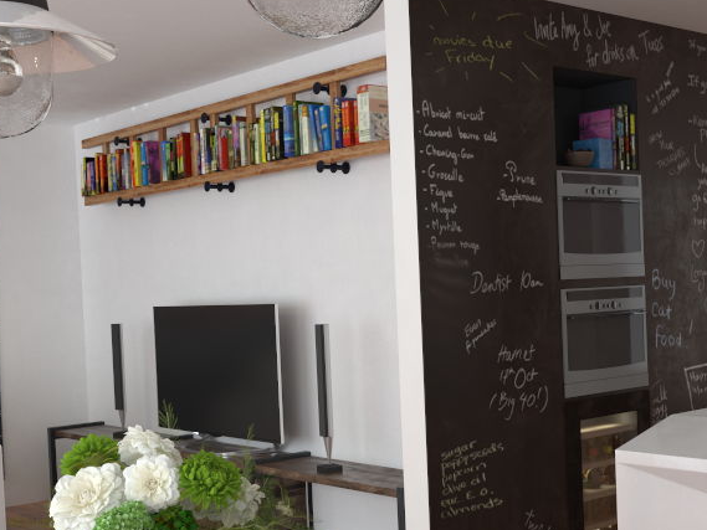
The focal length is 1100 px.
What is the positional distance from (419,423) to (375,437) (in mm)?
1073

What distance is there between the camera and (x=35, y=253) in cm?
738

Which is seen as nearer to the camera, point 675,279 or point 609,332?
point 609,332

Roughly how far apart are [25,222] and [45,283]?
419 mm

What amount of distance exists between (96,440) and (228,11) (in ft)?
11.4

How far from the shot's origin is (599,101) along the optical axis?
5.18 meters

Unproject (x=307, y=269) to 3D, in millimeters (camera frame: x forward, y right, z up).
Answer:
(5589, -231, -27)

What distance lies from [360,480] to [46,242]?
352 cm

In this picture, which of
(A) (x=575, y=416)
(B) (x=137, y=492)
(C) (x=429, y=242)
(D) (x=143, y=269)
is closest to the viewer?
(B) (x=137, y=492)

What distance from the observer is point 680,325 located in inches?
204

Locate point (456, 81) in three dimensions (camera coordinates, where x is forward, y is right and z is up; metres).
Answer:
(4.29, 0.40, 0.71)

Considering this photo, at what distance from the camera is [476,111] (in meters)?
4.35

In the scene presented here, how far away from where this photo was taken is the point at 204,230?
6.34 m

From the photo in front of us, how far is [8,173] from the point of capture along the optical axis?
287 inches

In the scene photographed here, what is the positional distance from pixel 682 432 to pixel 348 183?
2.58m

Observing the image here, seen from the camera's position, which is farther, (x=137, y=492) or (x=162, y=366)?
(x=162, y=366)

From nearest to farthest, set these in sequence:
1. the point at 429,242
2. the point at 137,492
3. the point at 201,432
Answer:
the point at 137,492
the point at 429,242
the point at 201,432

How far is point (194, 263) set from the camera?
6.43 m

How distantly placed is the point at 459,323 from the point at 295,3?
321 centimetres

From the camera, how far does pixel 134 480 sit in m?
1.35

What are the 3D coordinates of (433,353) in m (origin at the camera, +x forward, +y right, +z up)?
(4.16, 0.30, -0.33)

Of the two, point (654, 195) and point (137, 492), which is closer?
point (137, 492)

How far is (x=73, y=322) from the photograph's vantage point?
753cm
